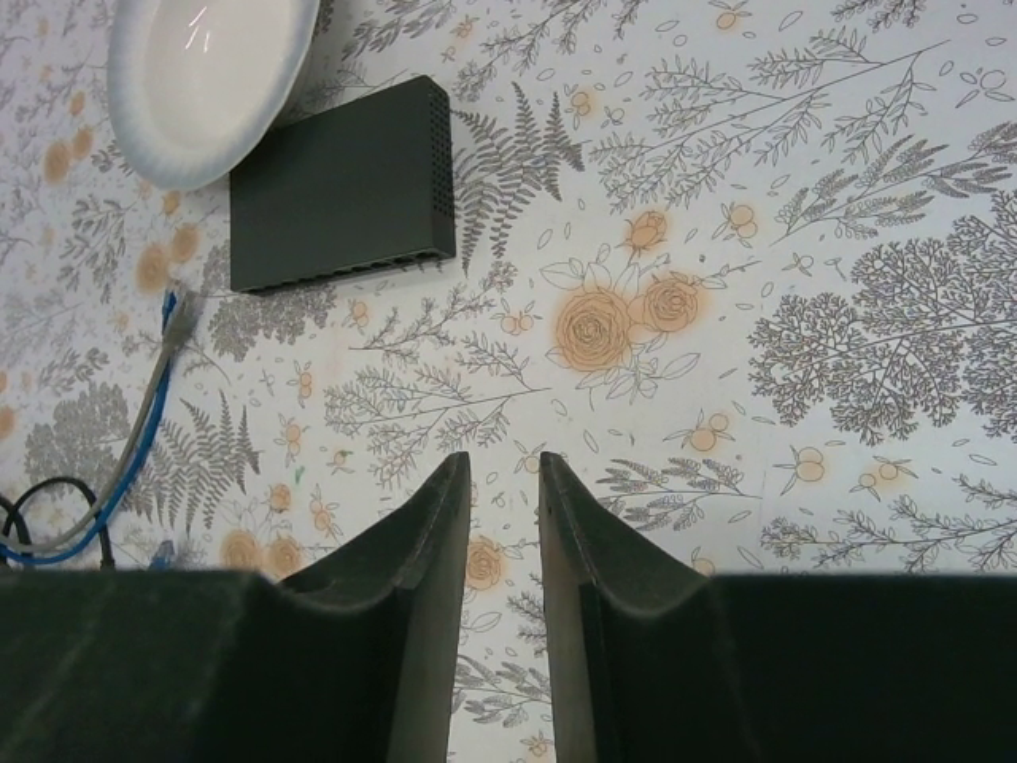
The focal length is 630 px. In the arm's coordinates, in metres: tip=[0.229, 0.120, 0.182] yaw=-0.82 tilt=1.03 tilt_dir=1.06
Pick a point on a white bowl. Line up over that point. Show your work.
White bowl: at (202, 72)
Where the gripper would land: (668, 454)
Offset right in the image ≈ -0.324 m
Offset up in the image ≈ 0.274 m
Image right, in the arm's axes = (cos(yaw), sin(yaw)) = (cos(-0.82), sin(-0.82)) = (0.682, -0.731)
Image up, in the arm's axes = (-sin(yaw), cos(yaw)) = (0.731, 0.682)
Move = offset right × image right + offset up × image up = -0.324 × (0.682, -0.731) + 0.274 × (0.731, 0.682) = (-0.021, 0.424) m
New position = tip + move = (0.229, 0.120) + (-0.021, 0.424) = (0.208, 0.544) m
Length of the move = √((-0.021)² + 0.424²) = 0.425 m
Lined up already (within 0.02 m)? 0.425 ≥ 0.02, so no
